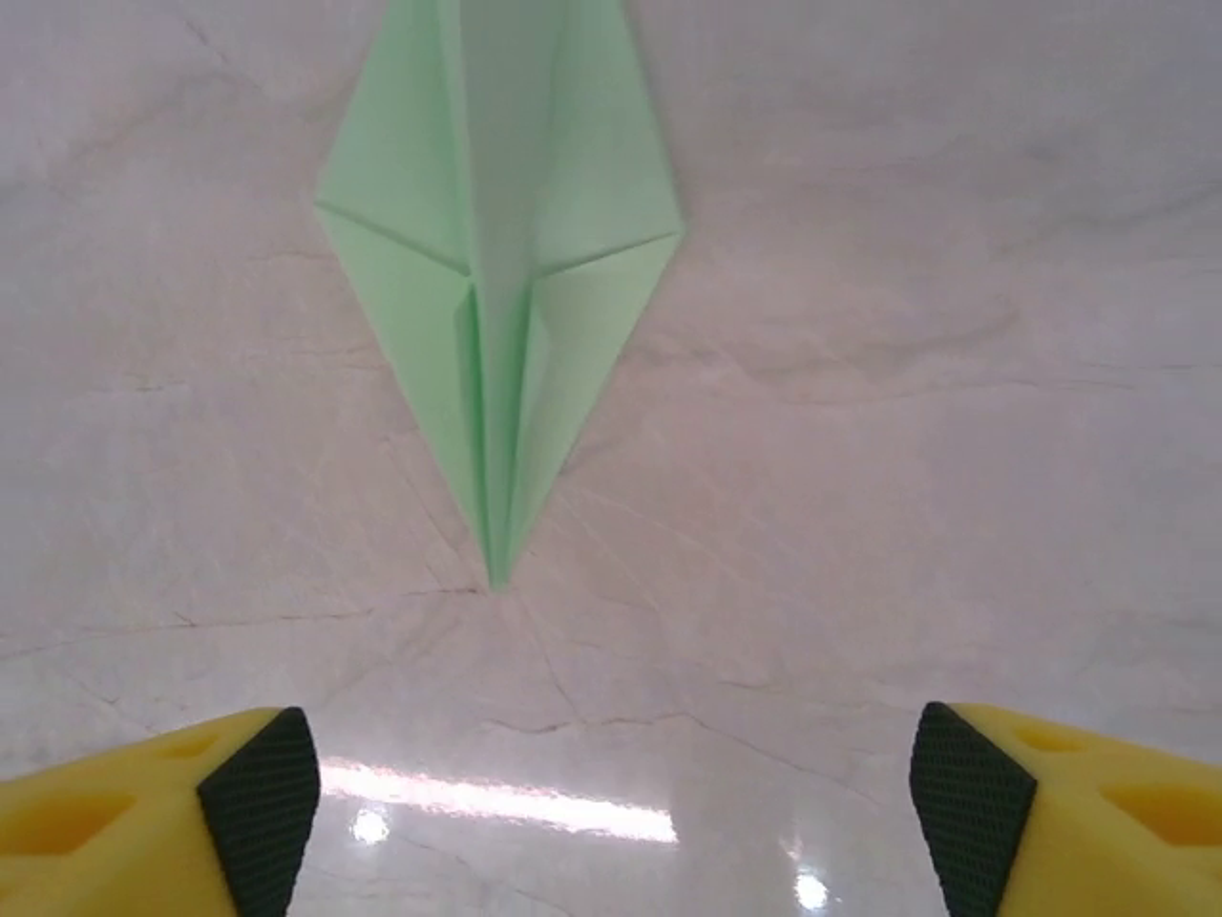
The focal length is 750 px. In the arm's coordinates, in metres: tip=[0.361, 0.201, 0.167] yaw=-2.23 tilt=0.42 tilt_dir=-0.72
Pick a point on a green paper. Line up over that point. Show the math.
Green paper: pixel (499, 209)
Spot straight below the gripper: (597, 547)
Offset right in the image ≈ -0.031 m
Offset up in the image ≈ 0.112 m
Image right, in the arm's axes = (cos(yaw), sin(yaw)) = (cos(-2.23), sin(-2.23)) = (-0.612, -0.790)
Image up, in the arm's axes = (-sin(yaw), cos(yaw)) = (0.790, -0.612)
Move = offset right * image right + offset up * image up = -0.031 * (-0.612, -0.790) + 0.112 * (0.790, -0.612) = (0.107, -0.044) m
New position = tip + move = (0.361, 0.201) + (0.107, -0.044) = (0.468, 0.157) m
Distance to move = sqrt(0.107^2 + (-0.044)^2) = 0.116 m
Already lined up (within 0.02 m)? 0.116 >= 0.02, so no
